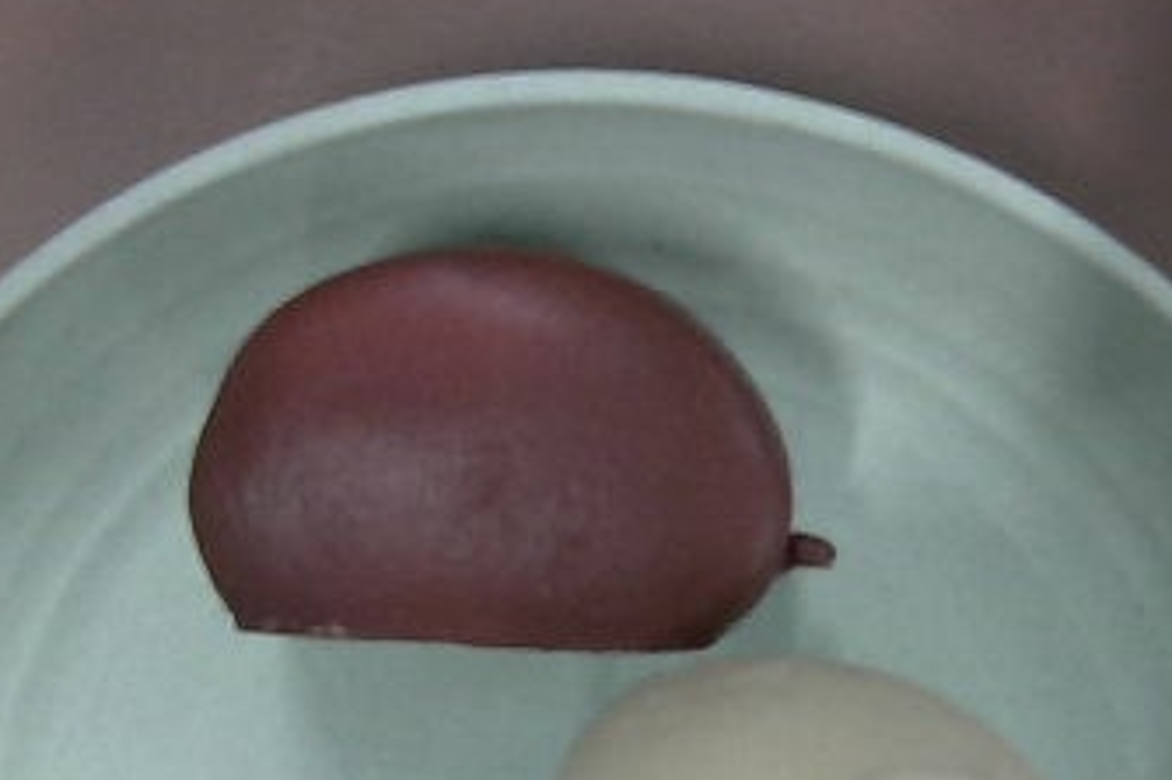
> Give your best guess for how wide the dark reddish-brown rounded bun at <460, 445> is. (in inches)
1.6 inches
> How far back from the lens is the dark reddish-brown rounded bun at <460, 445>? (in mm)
162 millimetres
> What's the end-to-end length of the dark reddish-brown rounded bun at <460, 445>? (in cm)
6.0 centimetres
